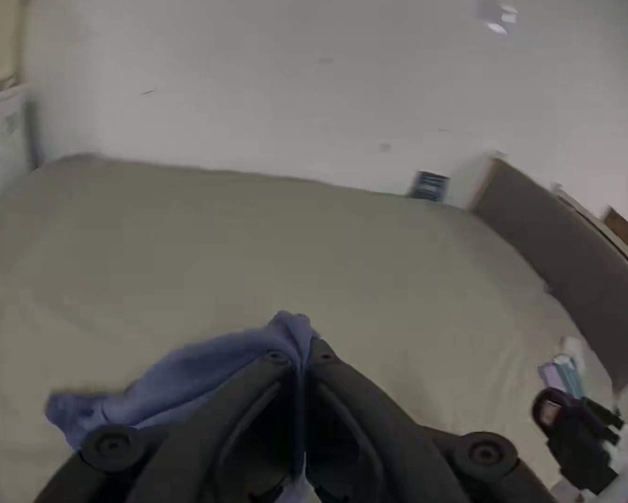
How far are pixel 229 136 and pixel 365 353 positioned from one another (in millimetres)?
855

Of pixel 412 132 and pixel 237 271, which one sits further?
pixel 412 132

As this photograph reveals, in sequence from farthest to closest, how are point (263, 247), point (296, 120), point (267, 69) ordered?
point (296, 120) > point (267, 69) > point (263, 247)

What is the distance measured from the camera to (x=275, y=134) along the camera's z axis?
3.010 feet

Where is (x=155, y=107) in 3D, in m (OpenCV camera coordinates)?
(-0.588, -0.524, 0.768)

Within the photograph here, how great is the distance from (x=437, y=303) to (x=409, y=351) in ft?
0.593

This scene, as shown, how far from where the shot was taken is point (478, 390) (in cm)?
43.0

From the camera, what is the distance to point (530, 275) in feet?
2.494

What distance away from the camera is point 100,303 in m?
0.378

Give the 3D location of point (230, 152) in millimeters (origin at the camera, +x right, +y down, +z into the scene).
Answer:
(-320, -375, 931)

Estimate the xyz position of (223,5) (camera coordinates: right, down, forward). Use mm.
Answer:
(-297, -816, 591)

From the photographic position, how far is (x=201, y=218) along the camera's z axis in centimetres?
65.9

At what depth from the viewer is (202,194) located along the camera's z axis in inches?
30.03

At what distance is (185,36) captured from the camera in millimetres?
634

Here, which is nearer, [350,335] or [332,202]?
[350,335]

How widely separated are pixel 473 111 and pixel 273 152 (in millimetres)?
919

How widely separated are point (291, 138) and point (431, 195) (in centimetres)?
72.4

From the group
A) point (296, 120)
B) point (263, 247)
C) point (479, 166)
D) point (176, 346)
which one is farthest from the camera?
point (479, 166)

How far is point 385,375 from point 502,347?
1.132 ft

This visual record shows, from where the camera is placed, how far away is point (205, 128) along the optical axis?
33.80 inches

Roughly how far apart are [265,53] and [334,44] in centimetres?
24.7

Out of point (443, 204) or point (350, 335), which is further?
point (443, 204)

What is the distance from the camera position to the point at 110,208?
1.936ft
